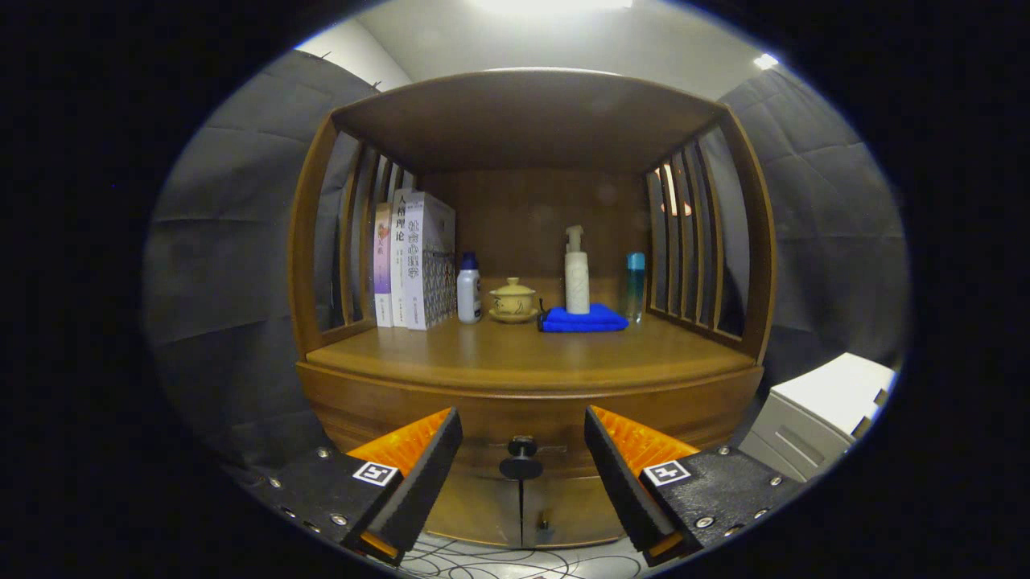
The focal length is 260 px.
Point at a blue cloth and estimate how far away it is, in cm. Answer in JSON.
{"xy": [602, 320], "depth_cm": 39.6}
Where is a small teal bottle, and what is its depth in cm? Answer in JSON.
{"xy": [634, 260], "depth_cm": 44.6}
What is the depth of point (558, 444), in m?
0.206
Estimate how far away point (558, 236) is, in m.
0.541
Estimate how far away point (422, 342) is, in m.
0.334
